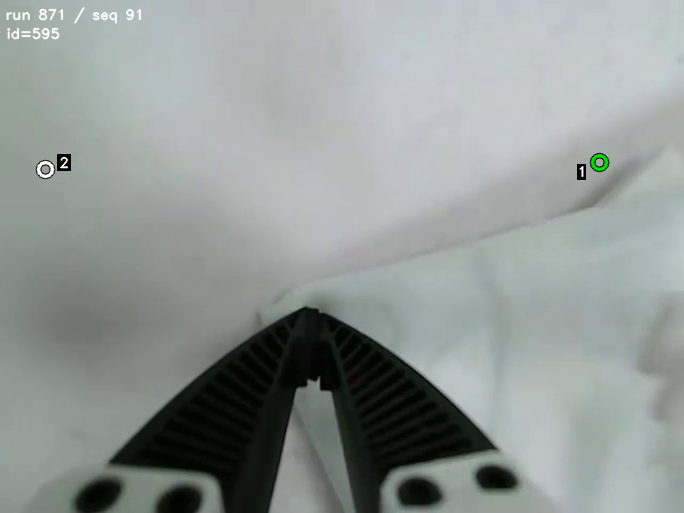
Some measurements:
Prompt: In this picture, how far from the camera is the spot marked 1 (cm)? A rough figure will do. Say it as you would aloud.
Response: Twelve centimetres.

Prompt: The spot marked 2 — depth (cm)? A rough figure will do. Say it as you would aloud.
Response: Twelve centimetres.

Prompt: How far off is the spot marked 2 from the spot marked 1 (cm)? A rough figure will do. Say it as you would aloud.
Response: Thirteen centimetres.

